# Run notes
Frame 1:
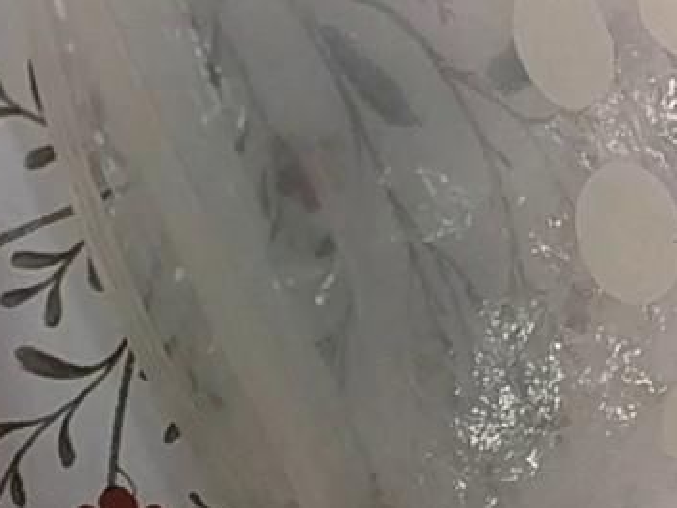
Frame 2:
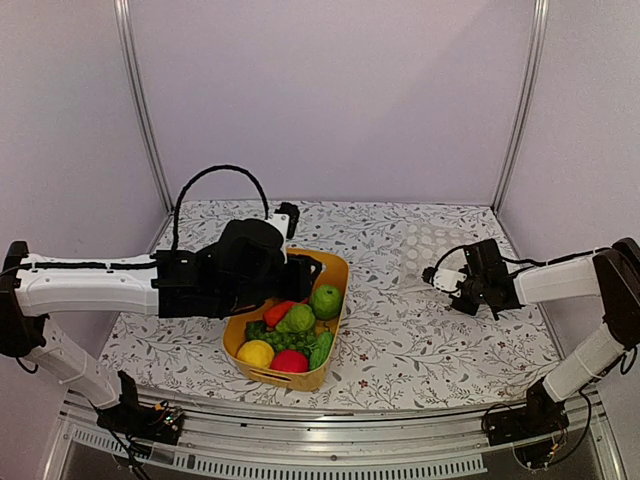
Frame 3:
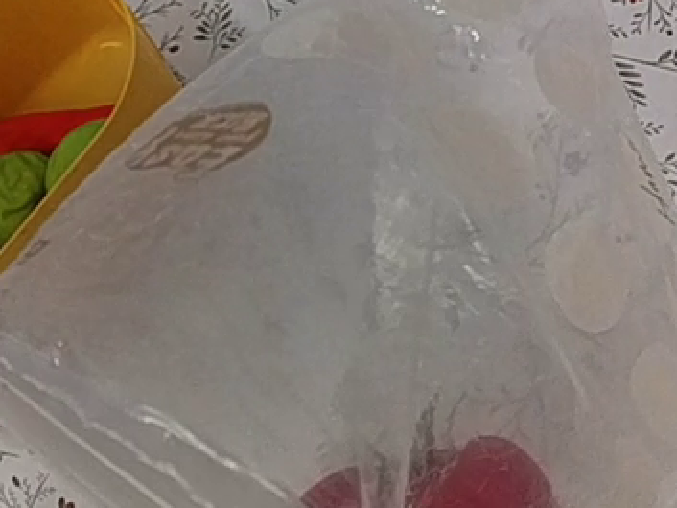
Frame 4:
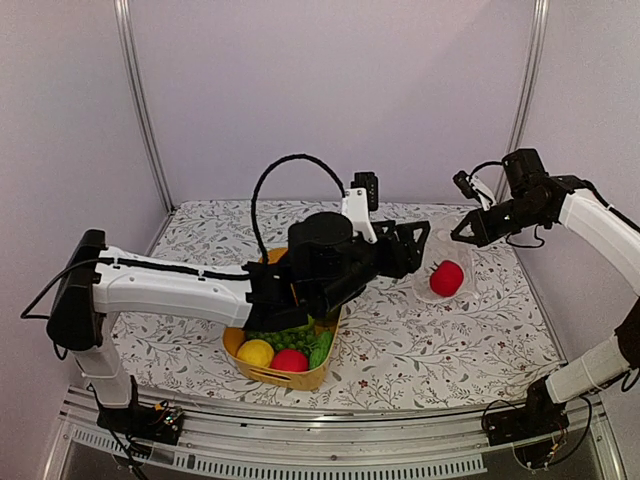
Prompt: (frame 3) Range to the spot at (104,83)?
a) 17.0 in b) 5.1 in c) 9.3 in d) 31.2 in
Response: a) 17.0 in

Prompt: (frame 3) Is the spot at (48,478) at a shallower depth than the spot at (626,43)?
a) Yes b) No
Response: b) No

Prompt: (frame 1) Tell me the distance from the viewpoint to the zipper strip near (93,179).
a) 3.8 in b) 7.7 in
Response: a) 3.8 in

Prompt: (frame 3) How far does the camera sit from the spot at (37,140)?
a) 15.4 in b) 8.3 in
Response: a) 15.4 in

